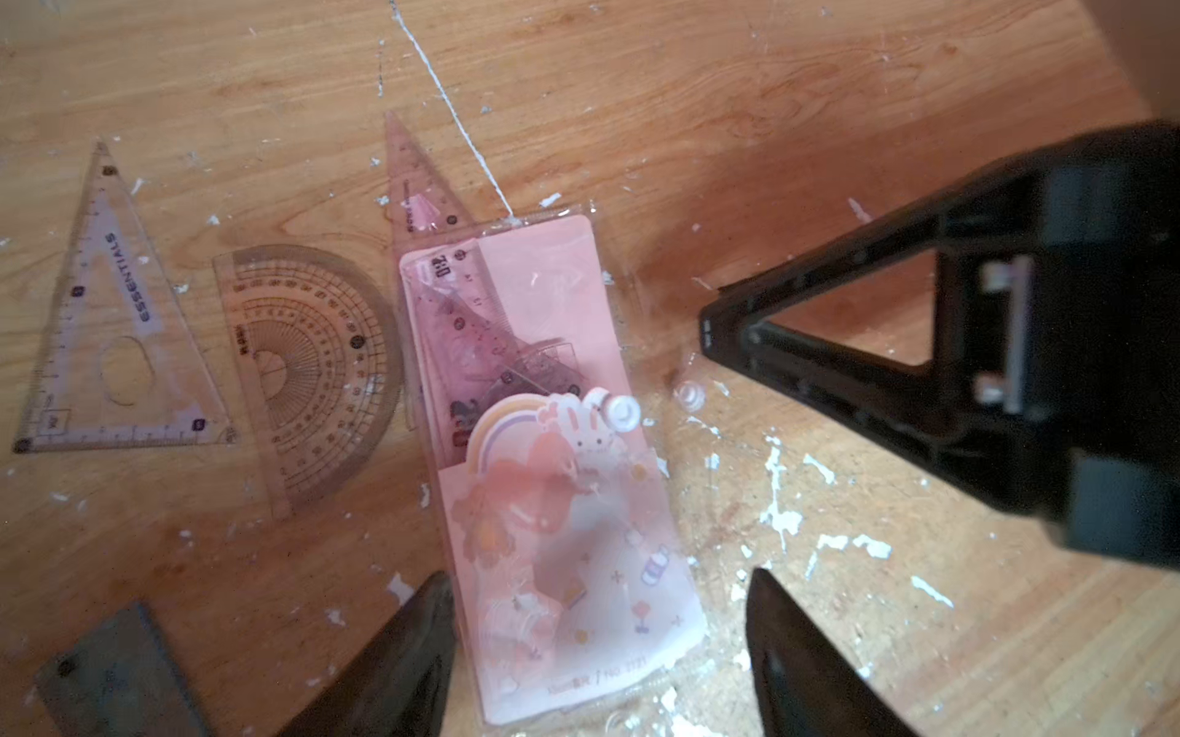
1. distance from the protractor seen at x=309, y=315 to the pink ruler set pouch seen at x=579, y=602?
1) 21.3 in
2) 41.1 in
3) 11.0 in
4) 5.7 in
4
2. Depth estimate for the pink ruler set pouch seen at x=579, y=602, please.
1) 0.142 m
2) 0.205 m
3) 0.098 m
1
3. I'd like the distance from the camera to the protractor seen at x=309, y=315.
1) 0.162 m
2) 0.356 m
1
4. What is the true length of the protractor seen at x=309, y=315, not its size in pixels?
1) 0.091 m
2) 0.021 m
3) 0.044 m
1
